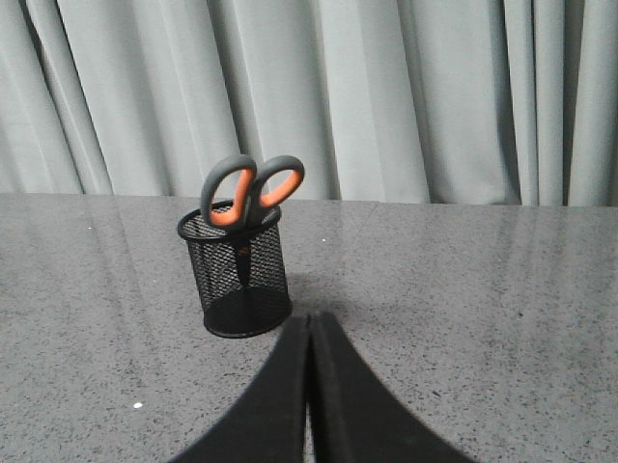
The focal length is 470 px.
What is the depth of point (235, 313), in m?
0.39
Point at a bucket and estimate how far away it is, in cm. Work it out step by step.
Pixel: (238, 273)
Edge pixels: (195, 276), (284, 266)
Size in pixels = √((284 - 195)² + (276 - 266)²) = 90 px
Real size ≈ 7.5 cm
Distance from the camera = focal length × real size / size in pixels = 470 × 7.5 / 90 = 39.2 cm
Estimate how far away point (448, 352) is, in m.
0.36
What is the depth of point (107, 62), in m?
0.74
